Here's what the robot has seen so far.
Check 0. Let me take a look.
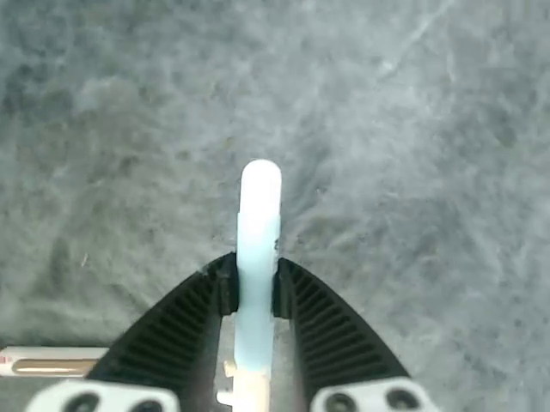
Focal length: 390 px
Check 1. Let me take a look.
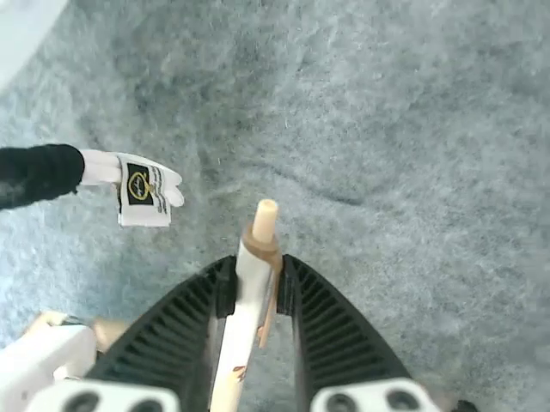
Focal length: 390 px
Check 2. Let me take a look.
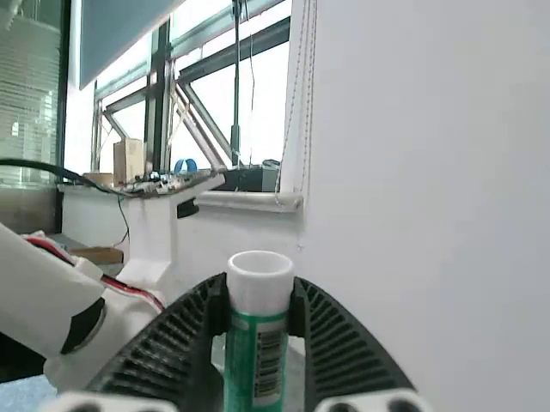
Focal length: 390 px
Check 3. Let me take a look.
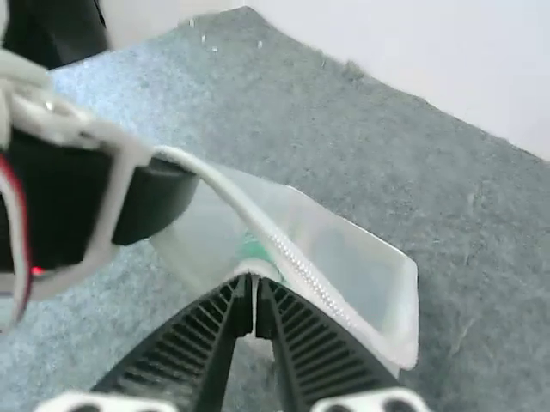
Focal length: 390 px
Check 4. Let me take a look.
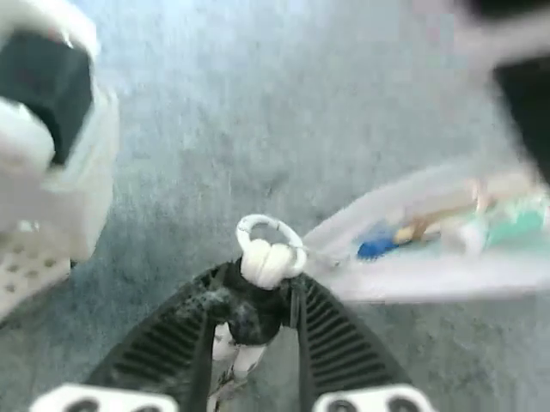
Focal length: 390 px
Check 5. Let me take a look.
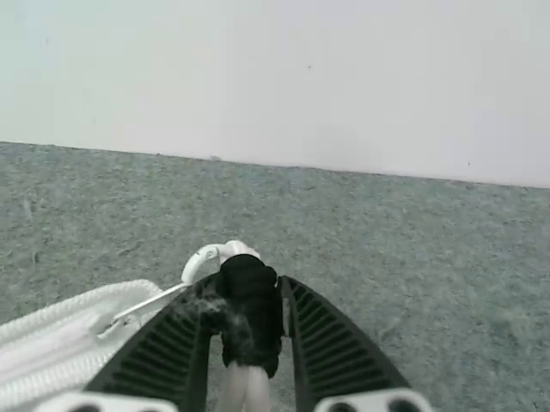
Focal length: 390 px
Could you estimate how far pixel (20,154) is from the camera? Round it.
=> 0.45 m
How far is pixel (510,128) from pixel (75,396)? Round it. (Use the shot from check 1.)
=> 0.24 m
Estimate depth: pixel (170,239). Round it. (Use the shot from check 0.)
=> 0.15 m
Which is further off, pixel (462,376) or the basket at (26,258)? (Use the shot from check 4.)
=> pixel (462,376)
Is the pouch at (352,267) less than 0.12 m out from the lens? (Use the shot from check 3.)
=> no
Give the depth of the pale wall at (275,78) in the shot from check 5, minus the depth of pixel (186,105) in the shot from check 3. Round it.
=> -0.07 m
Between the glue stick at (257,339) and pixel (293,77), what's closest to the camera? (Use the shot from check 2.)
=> the glue stick at (257,339)
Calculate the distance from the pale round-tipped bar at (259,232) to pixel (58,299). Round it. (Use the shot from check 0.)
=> 0.09 m
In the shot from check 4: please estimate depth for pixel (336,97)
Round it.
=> 0.37 m
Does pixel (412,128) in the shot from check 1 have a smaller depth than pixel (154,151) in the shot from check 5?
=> yes
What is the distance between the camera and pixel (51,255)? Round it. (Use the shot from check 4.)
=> 0.21 m
